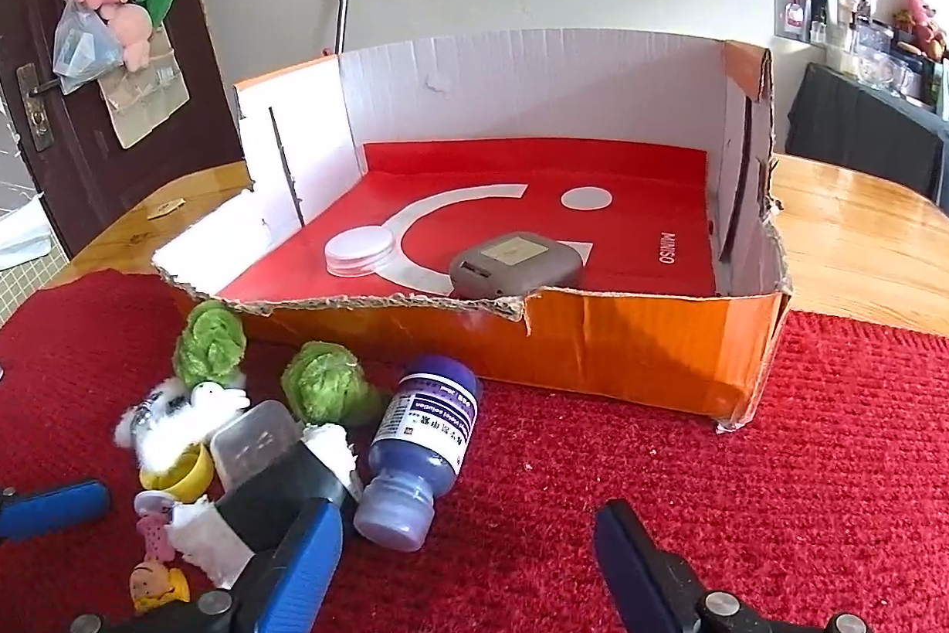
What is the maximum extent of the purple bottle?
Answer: 0.061 meters.
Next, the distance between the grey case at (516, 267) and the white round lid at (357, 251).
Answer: 0.093 meters.
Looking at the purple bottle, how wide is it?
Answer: 0.027 meters.
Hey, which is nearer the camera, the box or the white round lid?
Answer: The box.
